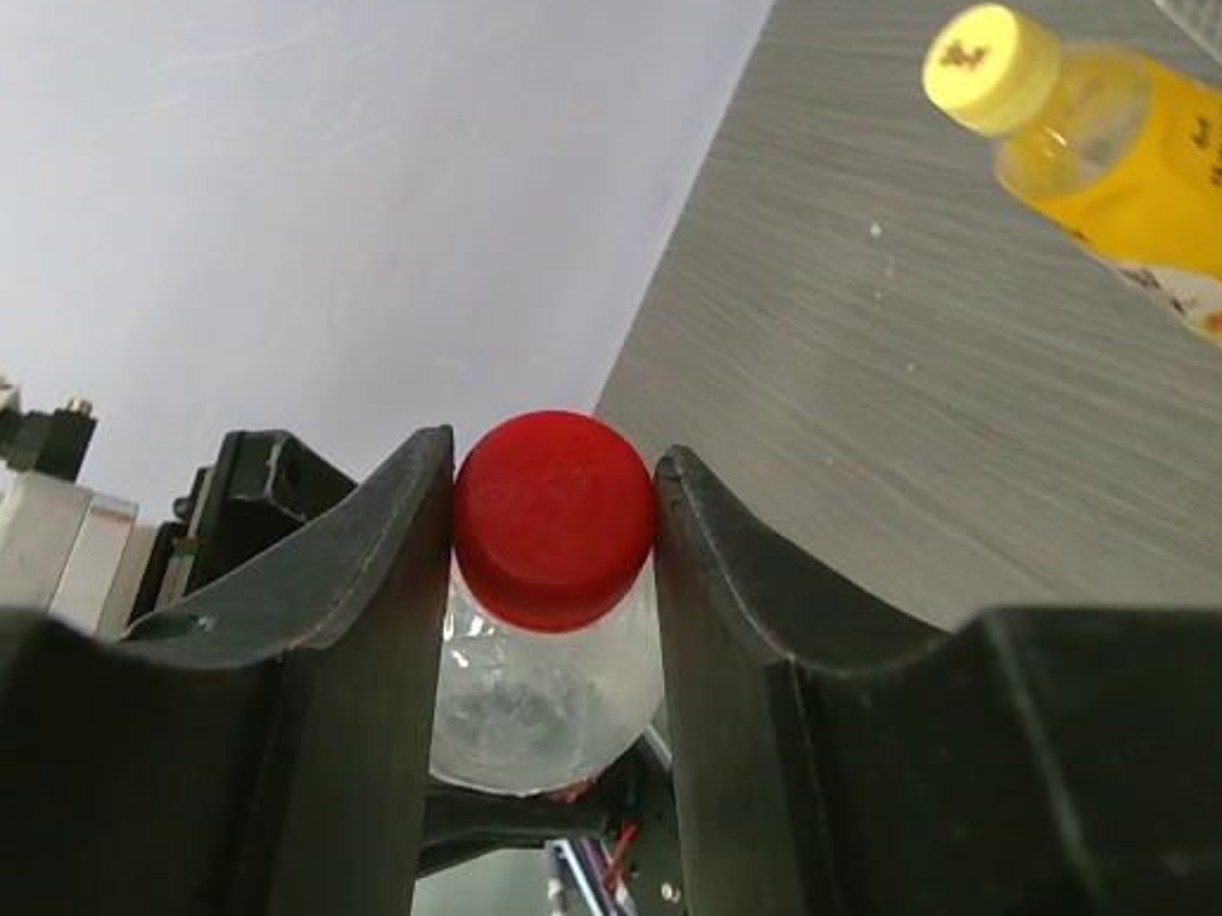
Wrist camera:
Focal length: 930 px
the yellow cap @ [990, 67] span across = 33 millimeters
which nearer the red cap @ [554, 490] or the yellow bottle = the red cap
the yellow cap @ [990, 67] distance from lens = 237 millimeters
